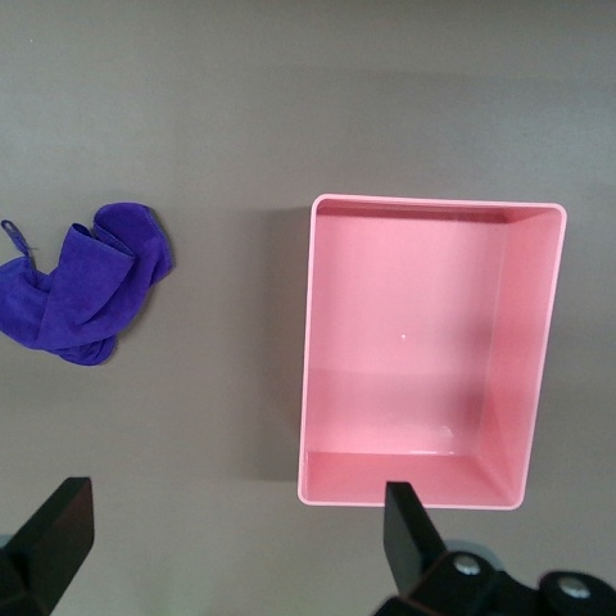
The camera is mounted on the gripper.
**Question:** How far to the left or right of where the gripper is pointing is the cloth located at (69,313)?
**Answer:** 21.2 cm left

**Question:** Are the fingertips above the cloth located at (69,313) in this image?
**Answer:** no

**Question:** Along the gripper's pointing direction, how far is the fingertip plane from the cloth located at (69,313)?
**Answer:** approximately 38.6 cm

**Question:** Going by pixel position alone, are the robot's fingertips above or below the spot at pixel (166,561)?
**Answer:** above

